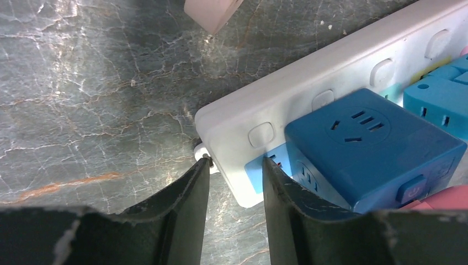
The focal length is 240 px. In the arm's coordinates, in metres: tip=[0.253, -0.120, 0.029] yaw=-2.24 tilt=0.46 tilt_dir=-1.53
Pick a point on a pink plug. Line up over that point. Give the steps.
Pink plug: pixel (449, 199)
Going straight down, the gripper lands at: (234, 163)
Gap right in the picture ≈ 0.079 m
Gap up in the picture ≈ 0.011 m (measured parallel to the ground, though from here the point appears below the landing spot)
Picture right, in the arm's axes = (cos(yaw), sin(yaw)) = (cos(-2.24), sin(-2.24)) = (-0.620, -0.784)
Picture up, in the arm's axes = (-sin(yaw), cos(yaw)) = (0.784, -0.620)
Move = gap right × picture right + gap up × picture up = 0.079 × (-0.620, -0.784) + 0.011 × (0.784, -0.620) = (-0.040, -0.069) m
Goal = tip + move = (0.253, -0.120) + (-0.040, -0.069) = (0.213, -0.189) m
Length of the move = √((-0.040)² + (-0.069)²) = 0.080 m
Lined up before the move (within 0.02 m)? 0.080 ≥ 0.02, so no
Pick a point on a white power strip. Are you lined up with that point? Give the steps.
White power strip: pixel (381, 58)
Going straight down, the gripper lands at: (234, 163)
Gap right in the picture ≈ 0.089 m
Gap up in the picture ≈ 0.058 m
Picture right, in the arm's axes = (cos(yaw), sin(yaw)) = (cos(-2.24), sin(-2.24)) = (-0.620, -0.784)
Picture up, in the arm's axes = (-sin(yaw), cos(yaw)) = (0.784, -0.620)
Move = gap right × picture right + gap up × picture up = 0.089 × (-0.620, -0.784) + 0.058 × (0.784, -0.620) = (-0.010, -0.106) m
Goal = tip + move = (0.253, -0.120) + (-0.010, -0.106) = (0.243, -0.226) m
Length of the move = √((-0.010)² + (-0.106)²) = 0.106 m
Lined up (within 0.02 m)? 0.106 ≥ 0.02, so no
